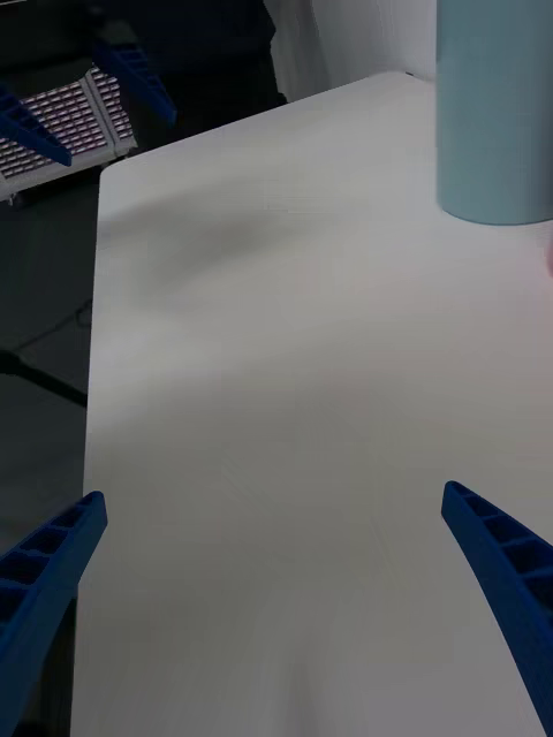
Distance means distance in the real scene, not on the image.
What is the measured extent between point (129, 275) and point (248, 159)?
0.311 m

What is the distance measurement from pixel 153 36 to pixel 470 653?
1.083 m

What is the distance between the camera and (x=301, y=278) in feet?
1.499

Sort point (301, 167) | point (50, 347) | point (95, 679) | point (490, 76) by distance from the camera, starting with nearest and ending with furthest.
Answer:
point (95, 679) → point (490, 76) → point (301, 167) → point (50, 347)

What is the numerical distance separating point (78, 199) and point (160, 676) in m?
3.568

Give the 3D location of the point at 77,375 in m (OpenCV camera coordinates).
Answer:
(-0.792, 0.017, 1.845)

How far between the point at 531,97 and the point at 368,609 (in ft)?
1.285

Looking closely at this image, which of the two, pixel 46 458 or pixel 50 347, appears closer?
pixel 46 458

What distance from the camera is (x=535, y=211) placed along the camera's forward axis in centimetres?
42.1

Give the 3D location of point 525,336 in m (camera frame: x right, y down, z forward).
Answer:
(0.192, -0.027, 0.340)

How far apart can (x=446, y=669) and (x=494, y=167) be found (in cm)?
39.4

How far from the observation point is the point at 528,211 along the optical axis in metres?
0.422

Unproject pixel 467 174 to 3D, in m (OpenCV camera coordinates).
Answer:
(0.184, -0.187, 0.423)

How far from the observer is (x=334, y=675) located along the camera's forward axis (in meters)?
0.220

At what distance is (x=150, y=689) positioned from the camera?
0.768 ft

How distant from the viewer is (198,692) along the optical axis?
0.228 metres

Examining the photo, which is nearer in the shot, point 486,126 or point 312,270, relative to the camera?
point 486,126

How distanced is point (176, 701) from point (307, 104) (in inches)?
36.41

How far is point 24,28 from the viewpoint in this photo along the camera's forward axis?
35.5 cm

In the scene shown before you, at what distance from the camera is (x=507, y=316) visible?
35.8cm

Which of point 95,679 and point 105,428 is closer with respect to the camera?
point 95,679

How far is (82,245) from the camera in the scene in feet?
8.834

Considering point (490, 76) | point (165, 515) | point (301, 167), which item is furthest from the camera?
point (301, 167)
